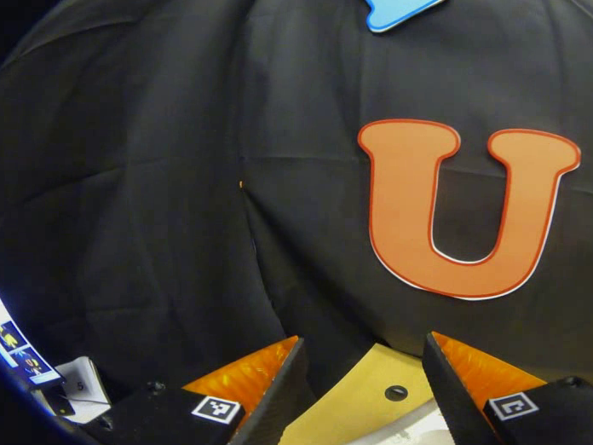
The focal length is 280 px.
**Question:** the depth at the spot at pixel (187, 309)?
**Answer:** 580 mm

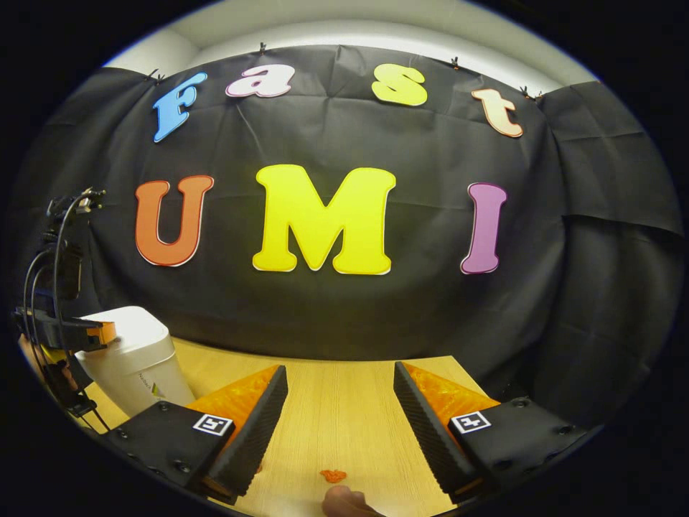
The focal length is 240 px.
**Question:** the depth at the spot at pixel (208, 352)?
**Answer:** 615 mm

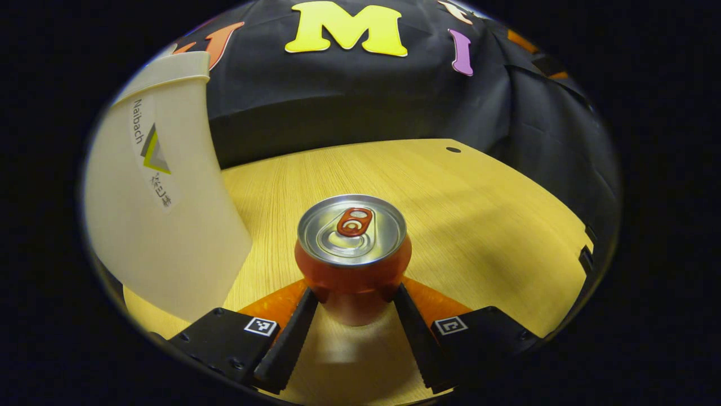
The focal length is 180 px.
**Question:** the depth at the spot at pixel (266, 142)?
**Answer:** 399 mm

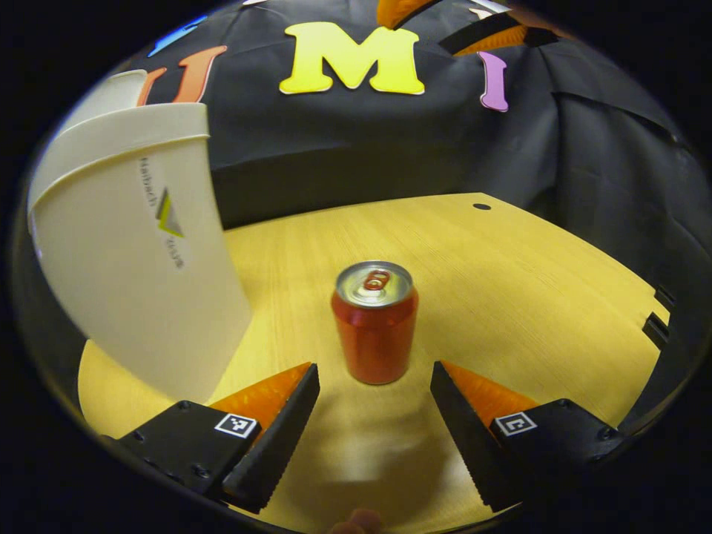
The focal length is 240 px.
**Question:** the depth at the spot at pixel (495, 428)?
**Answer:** 57 mm

